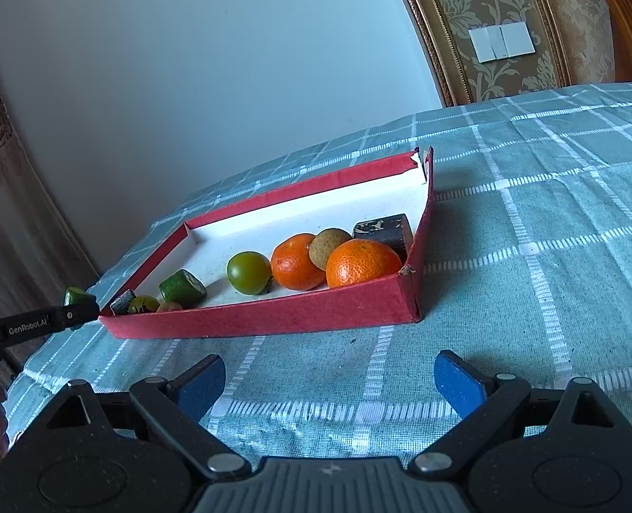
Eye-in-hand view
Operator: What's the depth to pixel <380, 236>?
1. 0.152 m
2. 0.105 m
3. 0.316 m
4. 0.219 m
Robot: 4
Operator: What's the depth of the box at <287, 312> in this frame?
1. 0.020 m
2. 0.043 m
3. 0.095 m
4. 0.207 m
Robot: 4
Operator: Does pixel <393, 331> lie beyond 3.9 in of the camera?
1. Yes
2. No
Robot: 1
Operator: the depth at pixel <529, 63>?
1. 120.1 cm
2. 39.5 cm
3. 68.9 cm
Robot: 3
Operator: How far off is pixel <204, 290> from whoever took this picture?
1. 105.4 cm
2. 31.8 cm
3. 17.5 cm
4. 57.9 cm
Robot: 2
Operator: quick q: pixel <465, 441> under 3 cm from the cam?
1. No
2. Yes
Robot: 1
